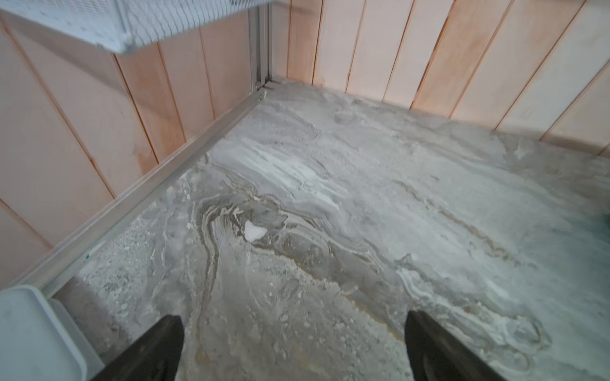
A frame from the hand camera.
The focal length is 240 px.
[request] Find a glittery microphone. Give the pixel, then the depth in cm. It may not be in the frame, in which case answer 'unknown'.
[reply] unknown
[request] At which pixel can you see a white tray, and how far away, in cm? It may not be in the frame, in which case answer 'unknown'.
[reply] (18, 339), 12.4 cm
